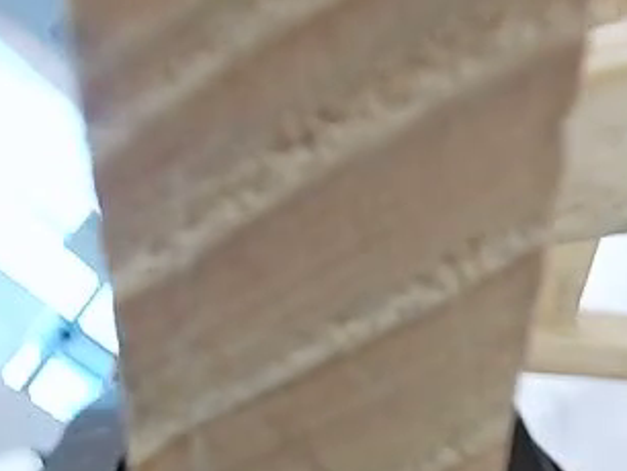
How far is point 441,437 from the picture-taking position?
5.7cm

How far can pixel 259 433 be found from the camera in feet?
0.184

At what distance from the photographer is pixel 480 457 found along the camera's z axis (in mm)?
58

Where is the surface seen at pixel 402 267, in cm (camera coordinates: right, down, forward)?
(0.8, 0.3, 5.6)

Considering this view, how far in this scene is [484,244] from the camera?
0.057m

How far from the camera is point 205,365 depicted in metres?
0.055

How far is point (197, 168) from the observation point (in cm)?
5.4

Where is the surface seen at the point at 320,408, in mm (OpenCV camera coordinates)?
(1, 16, 56)

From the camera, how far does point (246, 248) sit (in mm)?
55

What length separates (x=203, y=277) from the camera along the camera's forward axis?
2.17 inches

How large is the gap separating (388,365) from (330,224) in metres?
0.014

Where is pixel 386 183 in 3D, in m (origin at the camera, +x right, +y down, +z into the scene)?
(0.006, -0.004, 0.055)

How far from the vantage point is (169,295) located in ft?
0.181
